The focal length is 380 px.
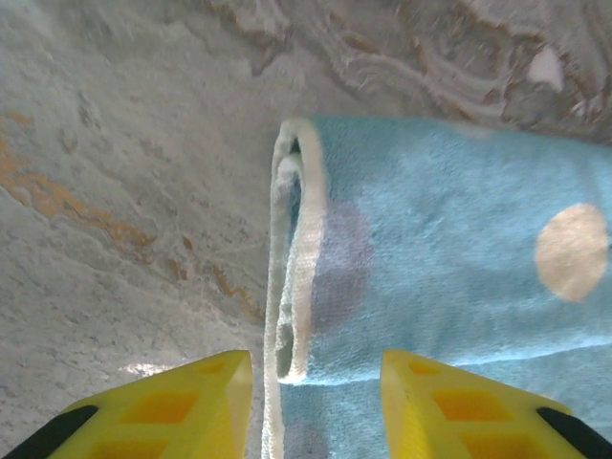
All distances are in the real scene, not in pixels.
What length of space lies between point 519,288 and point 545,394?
6.8 cm

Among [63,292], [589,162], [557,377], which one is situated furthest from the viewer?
[557,377]

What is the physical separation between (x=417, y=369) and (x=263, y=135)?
3.58 inches

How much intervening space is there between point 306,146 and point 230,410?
0.08 meters

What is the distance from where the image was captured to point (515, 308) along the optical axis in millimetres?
153

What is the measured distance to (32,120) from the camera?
0.11m

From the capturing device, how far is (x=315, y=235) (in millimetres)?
118

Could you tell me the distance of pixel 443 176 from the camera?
134 mm

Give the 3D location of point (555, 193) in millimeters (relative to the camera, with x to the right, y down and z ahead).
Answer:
(101, -15, 153)

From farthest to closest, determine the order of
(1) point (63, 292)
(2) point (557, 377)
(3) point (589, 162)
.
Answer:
(2) point (557, 377) > (3) point (589, 162) > (1) point (63, 292)

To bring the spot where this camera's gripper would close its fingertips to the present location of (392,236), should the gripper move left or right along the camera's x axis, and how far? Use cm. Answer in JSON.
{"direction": "right", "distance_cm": 2.7}

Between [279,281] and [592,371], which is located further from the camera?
[592,371]

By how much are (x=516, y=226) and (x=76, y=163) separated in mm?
161

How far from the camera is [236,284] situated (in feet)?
0.44

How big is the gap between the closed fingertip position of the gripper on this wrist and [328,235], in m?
0.04

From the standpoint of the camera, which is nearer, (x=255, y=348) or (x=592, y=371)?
(x=255, y=348)

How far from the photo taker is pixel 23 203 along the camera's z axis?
0.11 meters

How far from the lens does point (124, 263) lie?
0.12 meters

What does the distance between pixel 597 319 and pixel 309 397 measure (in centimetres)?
13.7

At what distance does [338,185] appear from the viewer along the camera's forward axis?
12.0 cm

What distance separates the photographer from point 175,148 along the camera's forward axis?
4.85 inches

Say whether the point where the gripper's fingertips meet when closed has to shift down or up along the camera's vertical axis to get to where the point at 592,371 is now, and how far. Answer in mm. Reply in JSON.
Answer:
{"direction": "down", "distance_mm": 39}

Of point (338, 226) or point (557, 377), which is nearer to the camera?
point (338, 226)

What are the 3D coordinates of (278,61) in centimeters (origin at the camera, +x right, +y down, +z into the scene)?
(-1.1, -5.9, 13.1)

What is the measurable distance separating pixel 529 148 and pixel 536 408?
11.7 centimetres

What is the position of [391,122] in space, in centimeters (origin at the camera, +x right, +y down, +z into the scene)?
(2.8, -3.7, 12.9)

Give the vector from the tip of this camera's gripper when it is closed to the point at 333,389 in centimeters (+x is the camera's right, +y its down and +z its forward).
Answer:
(0.7, 2.7, 5.3)
